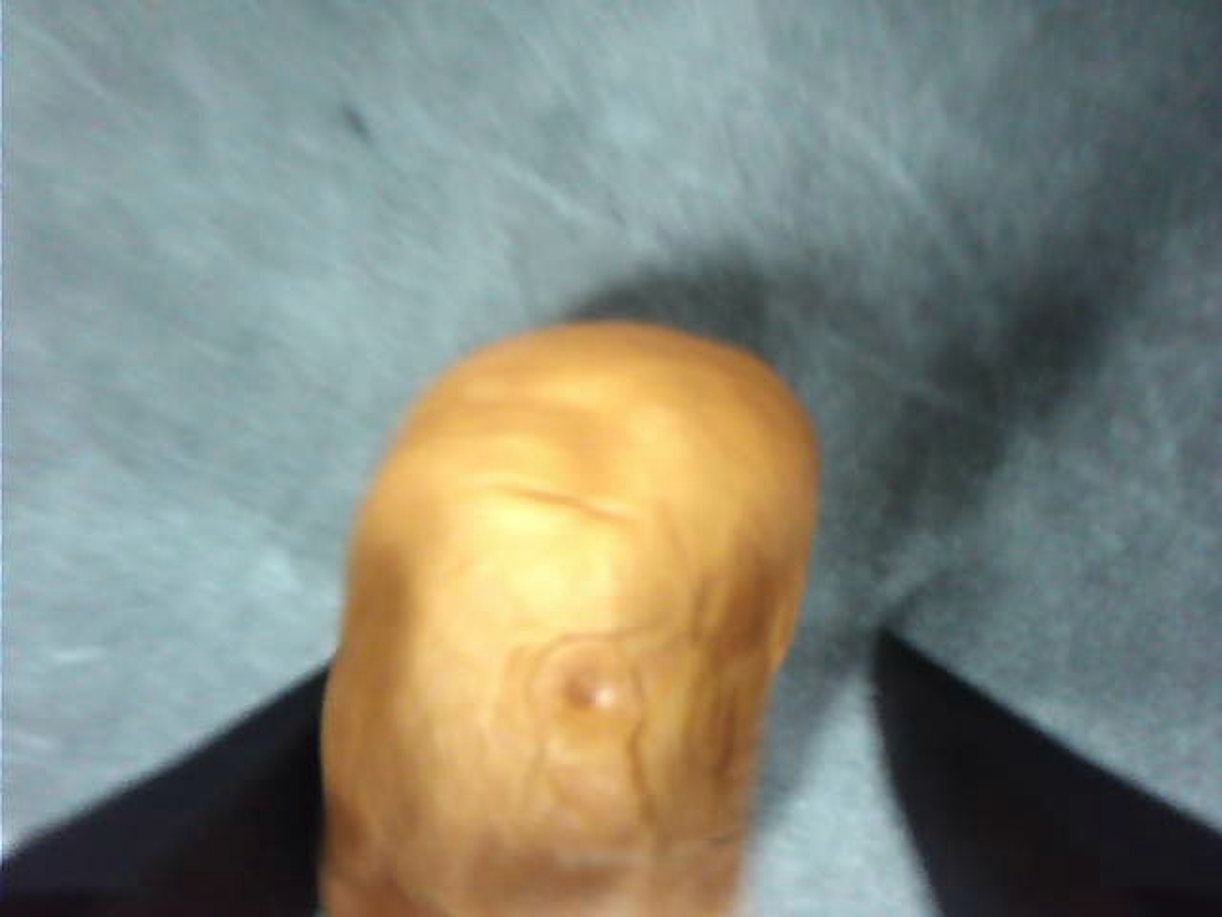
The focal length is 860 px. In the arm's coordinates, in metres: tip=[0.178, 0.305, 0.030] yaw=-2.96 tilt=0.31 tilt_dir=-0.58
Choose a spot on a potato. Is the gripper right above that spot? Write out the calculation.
Potato: pixel (575, 633)
Going straight down, the gripper lands at: (633, 662)
Gap right in the picture ~ 0.005 m (measured in the arm's xy plane; from this camera angle, the point appears left of the landing spot)
Gap up in the picture ~ 0.020 m
Picture right, in the arm's axes = (cos(yaw), sin(yaw)) = (cos(-2.96), sin(-2.96)) = (-0.984, -0.181)
Picture up, in the arm's axes = (-sin(yaw), cos(yaw)) = (0.181, -0.984)
Move = gap right * picture right + gap up * picture up = 0.005 * (-0.984, -0.181) + 0.020 * (0.181, -0.984) = (-0.001, -0.021) m
Target = tip + move = (0.178, 0.305) + (-0.001, -0.021) = (0.177, 0.284) m
Distance to move = sqrt((-0.001)**2 + (-0.021)**2) = 0.021 m
Lined up (within 0.02 m)? 0.021 >= 0.02, so no
